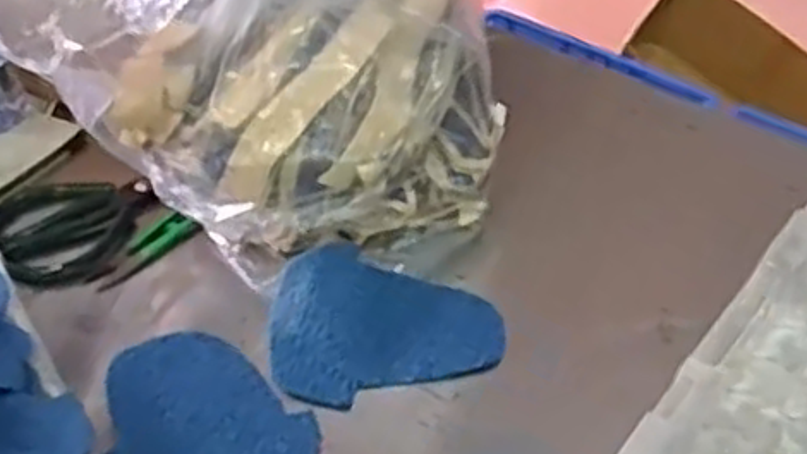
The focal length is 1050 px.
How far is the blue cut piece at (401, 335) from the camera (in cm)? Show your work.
Edges: (268, 325), (505, 325)
True size ≈ 15.8 cm
Size in pixels = 505 − 268 = 237 px
Depth = focal length × true size / size in pixels = 1050 × 15.8 / 237 = 70.0 cm
